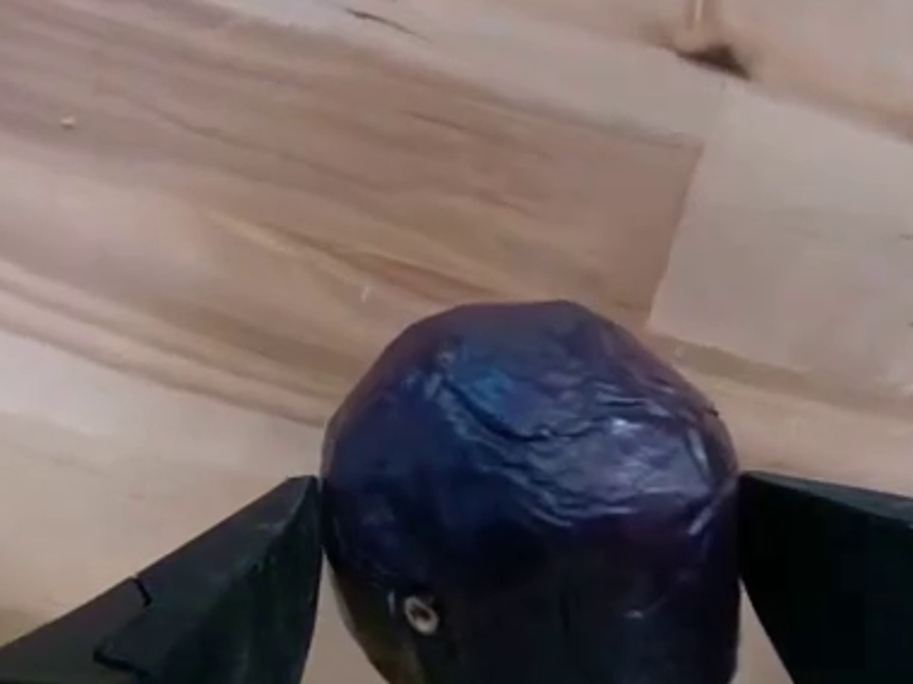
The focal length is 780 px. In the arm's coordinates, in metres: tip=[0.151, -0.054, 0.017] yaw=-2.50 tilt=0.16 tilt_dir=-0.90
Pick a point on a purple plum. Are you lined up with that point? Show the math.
Purple plum: at (532, 529)
Spot straight below the gripper: (532, 506)
Offset right in the image ≈ -0.002 m
Offset up in the image ≈ 0.005 m, ignoring height (the point only appears below the landing spot because of the viewpoint)
Image right, in the arm's axes = (cos(yaw), sin(yaw)) = (cos(-2.50), sin(-2.50)) = (-0.801, -0.598)
Image up, in the arm's axes = (-sin(yaw), cos(yaw)) = (0.598, -0.801)
Move = offset right · image right + offset up · image up = -0.002 · (-0.801, -0.598) + 0.005 · (0.598, -0.801) = (0.005, -0.003) m
Target = tip + move = (0.151, -0.054) + (0.005, -0.003) = (0.156, -0.057) m
Length of the move = √(0.005² + (-0.003)²) = 0.006 m
Lined up (within 0.02 m)? 0.006 < 0.02, so yes
